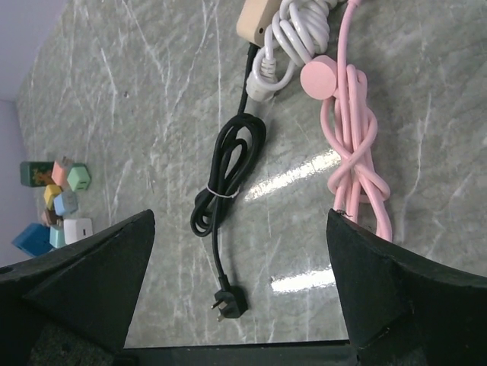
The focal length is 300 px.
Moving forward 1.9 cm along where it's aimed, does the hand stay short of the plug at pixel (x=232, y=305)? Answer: Yep
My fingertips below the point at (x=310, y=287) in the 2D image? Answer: Nope
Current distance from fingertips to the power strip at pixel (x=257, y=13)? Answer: Approximately 22.9 cm
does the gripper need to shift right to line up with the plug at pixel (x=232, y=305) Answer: Nope
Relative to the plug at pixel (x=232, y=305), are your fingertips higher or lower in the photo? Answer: Higher
